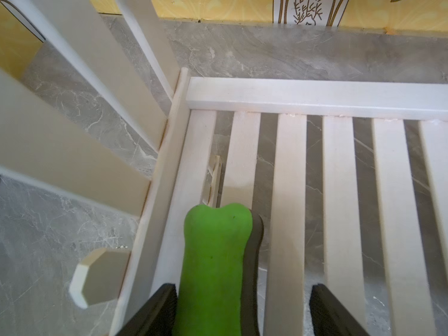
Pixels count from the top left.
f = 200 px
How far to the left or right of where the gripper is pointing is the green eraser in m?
0.011 metres left.
